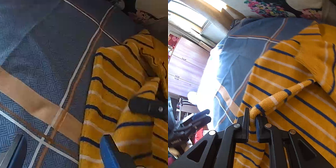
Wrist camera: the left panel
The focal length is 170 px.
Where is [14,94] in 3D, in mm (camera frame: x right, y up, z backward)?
(-71, -11, -160)

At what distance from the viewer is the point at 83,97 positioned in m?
0.206

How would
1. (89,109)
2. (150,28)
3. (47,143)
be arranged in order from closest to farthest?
(47,143), (89,109), (150,28)

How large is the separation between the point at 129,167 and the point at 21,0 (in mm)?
264

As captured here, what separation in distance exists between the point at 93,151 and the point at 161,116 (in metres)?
0.083

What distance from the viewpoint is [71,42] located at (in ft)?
0.792

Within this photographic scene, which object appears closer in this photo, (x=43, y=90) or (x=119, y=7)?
(x=43, y=90)

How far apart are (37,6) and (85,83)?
0.149 meters

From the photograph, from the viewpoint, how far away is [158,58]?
33.9 cm

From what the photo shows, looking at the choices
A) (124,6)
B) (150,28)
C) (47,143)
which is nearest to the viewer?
(47,143)

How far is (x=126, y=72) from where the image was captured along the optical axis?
0.256m

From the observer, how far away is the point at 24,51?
191mm

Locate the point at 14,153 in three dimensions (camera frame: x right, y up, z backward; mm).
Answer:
(-40, -41, -85)

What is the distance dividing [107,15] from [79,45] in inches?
5.79

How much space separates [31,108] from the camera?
163mm

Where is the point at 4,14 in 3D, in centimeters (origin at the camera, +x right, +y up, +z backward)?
(-10.8, 10.1, -20.0)

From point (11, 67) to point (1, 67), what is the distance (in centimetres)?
1.2

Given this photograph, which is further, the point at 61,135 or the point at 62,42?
the point at 62,42

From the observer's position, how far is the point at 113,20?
13.66 inches

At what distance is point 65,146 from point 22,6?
210 millimetres

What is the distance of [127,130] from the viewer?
0.168 m

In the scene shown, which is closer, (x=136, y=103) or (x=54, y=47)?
(x=136, y=103)

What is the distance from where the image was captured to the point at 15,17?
0.207 metres
